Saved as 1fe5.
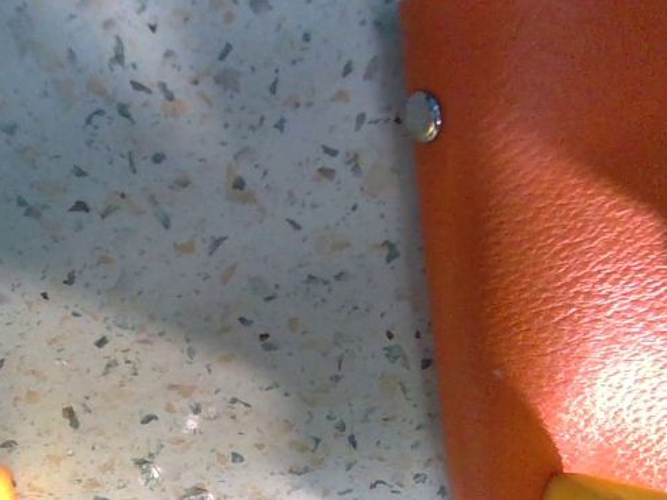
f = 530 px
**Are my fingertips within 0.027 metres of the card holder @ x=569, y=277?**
No

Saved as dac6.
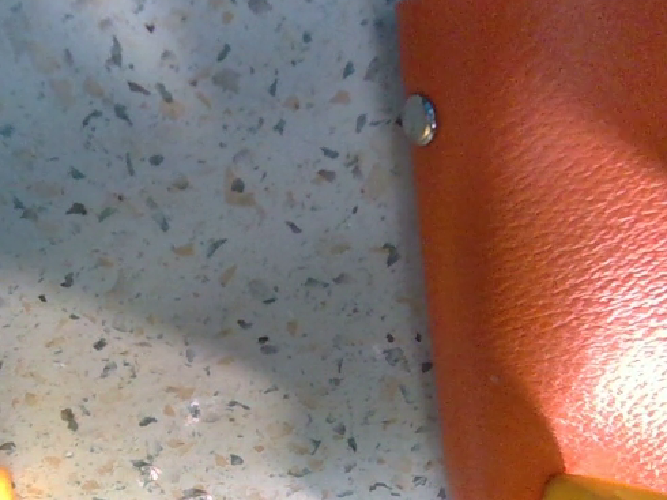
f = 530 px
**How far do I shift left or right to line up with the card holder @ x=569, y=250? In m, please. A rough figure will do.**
Right by 0.04 metres

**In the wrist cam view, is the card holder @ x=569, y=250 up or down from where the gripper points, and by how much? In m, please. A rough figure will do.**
Up by 0.05 metres

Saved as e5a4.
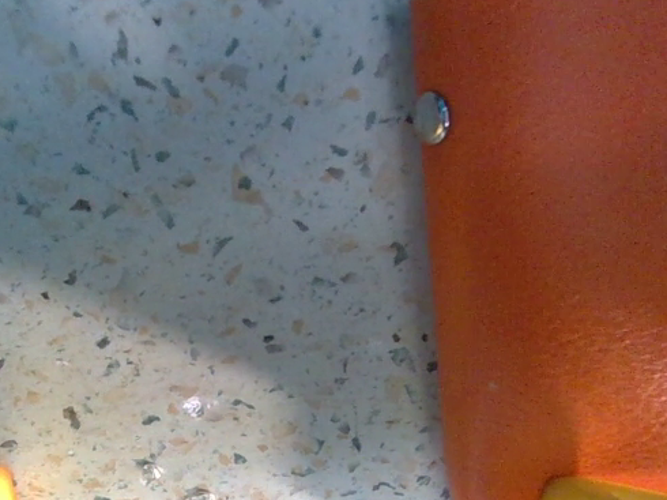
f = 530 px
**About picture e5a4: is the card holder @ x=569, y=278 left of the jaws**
No

